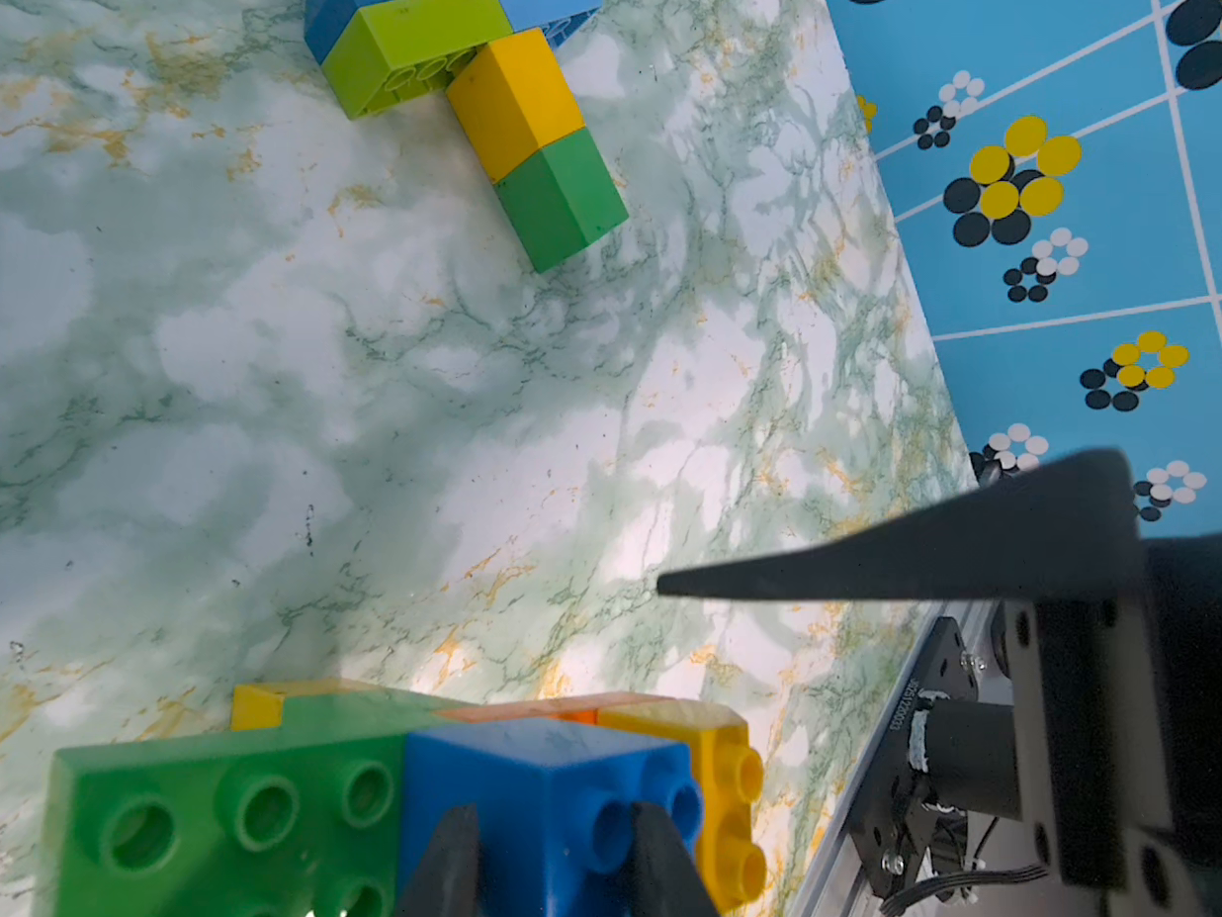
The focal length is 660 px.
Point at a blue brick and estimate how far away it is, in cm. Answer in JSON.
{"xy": [551, 780], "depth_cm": 8.6}
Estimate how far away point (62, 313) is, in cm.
17.4
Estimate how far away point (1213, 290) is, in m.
0.493
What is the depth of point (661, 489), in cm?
31.9
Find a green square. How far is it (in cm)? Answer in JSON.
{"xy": [557, 195], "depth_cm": 25.7}
